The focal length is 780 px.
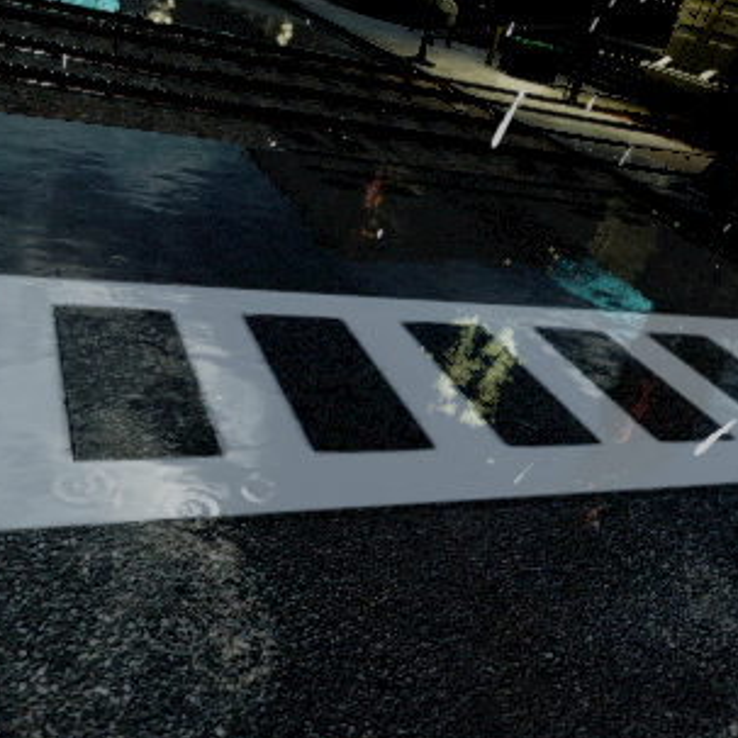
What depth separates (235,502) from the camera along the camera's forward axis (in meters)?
4.14

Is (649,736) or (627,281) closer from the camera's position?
(649,736)

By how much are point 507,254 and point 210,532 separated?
247 inches

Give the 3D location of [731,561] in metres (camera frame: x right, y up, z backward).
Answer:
(2.23, -1.19, -4.77)

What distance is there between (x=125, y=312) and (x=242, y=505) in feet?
7.42

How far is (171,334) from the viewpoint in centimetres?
561

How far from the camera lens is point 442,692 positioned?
335 cm

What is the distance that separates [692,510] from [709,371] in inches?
107

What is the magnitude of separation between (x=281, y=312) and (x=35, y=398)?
2300 millimetres

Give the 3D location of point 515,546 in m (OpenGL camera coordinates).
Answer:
(0.83, -1.01, -4.39)

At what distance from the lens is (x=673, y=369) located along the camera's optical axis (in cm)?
733

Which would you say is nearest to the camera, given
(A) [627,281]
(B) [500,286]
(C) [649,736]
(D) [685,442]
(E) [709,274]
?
(C) [649,736]

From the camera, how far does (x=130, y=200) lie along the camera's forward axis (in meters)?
7.84

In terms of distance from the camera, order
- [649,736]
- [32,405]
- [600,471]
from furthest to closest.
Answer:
1. [600,471]
2. [32,405]
3. [649,736]

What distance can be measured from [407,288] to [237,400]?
2.93 metres

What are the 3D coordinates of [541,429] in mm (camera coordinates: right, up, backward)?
(1258, -450, -5679)

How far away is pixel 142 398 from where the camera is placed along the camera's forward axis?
4813 millimetres

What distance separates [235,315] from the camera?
614cm

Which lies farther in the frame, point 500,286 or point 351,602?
point 500,286

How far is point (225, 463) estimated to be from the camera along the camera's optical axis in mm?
4425

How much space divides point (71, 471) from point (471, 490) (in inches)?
91.2

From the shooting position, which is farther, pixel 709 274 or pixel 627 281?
pixel 709 274

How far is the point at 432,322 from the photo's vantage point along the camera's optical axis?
22.8 feet
